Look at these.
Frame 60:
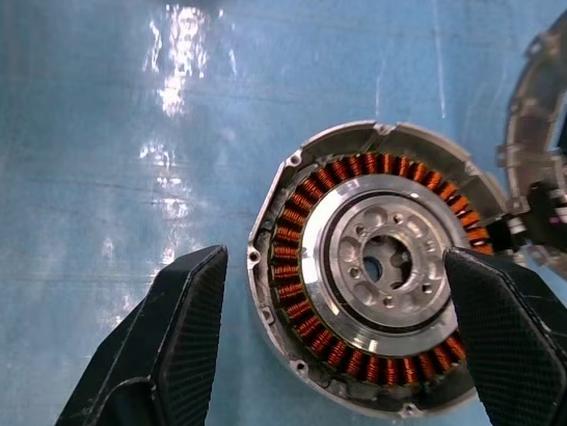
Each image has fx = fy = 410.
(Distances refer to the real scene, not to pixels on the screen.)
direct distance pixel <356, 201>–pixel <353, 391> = 60 millimetres
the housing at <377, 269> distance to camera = 142 millimetres
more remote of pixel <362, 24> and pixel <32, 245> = pixel <362, 24>
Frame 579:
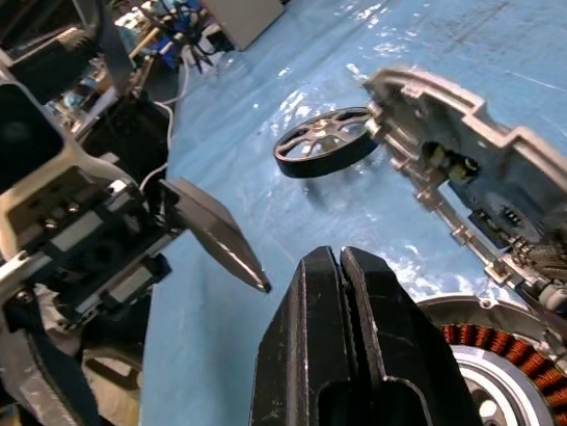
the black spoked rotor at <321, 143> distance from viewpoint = 292 millimetres
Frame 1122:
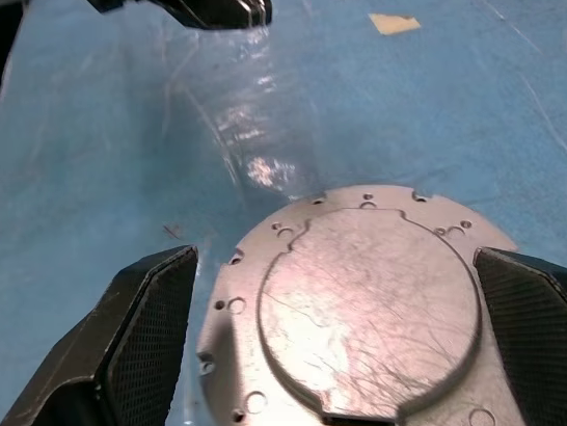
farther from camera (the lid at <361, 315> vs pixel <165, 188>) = pixel <165, 188>
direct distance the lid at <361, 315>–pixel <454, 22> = 223 millimetres
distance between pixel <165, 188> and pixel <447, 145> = 137 millimetres
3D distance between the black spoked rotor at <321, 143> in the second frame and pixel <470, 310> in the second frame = 173 millimetres
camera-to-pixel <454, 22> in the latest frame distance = 247 millimetres
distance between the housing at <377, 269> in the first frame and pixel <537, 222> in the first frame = 52 millimetres
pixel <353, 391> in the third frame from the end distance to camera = 123 millimetres
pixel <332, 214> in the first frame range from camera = 135 millimetres
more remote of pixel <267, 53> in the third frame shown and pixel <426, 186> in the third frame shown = pixel <267, 53> in the third frame shown
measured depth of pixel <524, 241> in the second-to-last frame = 91 millimetres
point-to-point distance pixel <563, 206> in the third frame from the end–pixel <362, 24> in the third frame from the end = 123 millimetres
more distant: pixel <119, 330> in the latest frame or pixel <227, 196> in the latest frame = pixel <227, 196> in the latest frame
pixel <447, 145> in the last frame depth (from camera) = 189 millimetres
